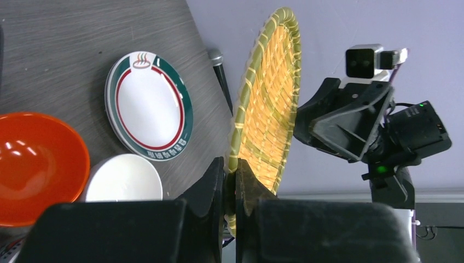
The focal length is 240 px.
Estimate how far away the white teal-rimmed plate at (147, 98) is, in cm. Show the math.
Actual span ≈ 19.5 cm
Edges: (131, 53), (166, 160)
Apparent span = √((166 − 131)² + (160 − 53)²) = 113 px
Distance from the camera = focal length × actual span ÷ apparent span = 240 × 19.5 ÷ 113 = 41.4 cm
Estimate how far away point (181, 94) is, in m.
0.508
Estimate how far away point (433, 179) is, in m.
0.696
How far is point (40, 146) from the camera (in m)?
0.264
